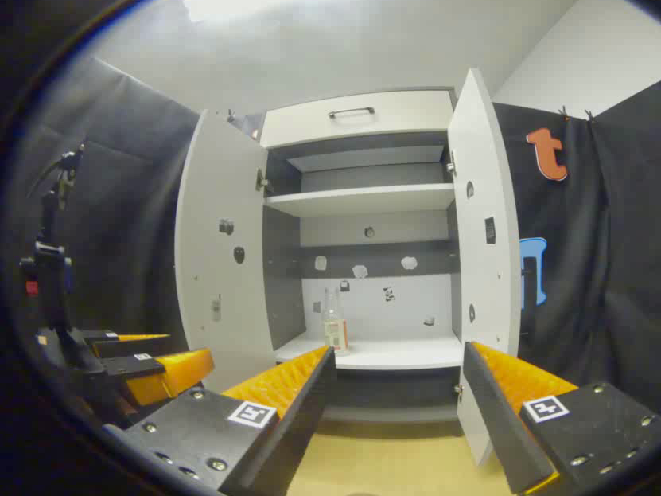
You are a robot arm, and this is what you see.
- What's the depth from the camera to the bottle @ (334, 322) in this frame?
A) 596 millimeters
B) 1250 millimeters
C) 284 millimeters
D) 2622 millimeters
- A
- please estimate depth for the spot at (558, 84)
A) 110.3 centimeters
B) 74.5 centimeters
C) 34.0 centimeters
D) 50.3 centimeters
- B
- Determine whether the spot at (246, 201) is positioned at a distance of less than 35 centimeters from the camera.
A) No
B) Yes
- A
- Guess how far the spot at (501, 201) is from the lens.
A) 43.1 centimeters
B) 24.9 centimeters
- B
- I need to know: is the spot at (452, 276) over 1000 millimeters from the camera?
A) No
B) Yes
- A
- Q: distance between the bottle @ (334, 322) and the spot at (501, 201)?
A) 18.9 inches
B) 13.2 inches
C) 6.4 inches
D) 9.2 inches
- A
